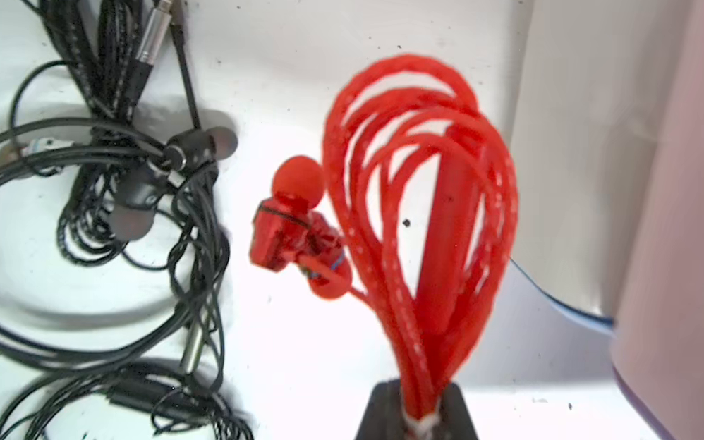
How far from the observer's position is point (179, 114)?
0.572ft

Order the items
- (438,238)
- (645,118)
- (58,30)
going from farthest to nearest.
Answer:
(58,30)
(645,118)
(438,238)

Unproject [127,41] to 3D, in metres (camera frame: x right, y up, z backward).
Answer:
(-0.071, 0.054, -0.157)

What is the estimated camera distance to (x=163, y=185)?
0.527ft

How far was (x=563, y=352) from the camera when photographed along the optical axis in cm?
23.8

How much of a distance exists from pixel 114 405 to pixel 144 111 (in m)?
0.104

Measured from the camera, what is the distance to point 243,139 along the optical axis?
180mm

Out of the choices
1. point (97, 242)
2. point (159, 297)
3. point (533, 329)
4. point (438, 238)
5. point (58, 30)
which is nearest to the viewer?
point (438, 238)

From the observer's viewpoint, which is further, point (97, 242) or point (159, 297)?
point (159, 297)

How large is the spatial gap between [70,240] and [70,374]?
0.045 metres

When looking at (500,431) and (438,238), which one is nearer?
(438,238)

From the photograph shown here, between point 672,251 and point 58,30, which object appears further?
point 58,30

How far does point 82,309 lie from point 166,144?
2.80 inches

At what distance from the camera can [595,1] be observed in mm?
124

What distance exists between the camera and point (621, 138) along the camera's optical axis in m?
0.119

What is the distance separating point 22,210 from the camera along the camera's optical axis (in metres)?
0.180

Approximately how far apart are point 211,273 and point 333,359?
66 mm

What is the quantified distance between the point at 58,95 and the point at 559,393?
249 millimetres

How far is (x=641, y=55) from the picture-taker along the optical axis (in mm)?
109

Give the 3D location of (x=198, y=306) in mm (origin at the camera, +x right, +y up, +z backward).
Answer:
(-53, -27, -189)

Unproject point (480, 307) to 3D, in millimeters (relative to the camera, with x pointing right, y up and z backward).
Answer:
(23, -14, -84)

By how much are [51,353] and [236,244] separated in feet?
0.222

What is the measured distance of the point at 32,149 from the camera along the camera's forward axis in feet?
0.538
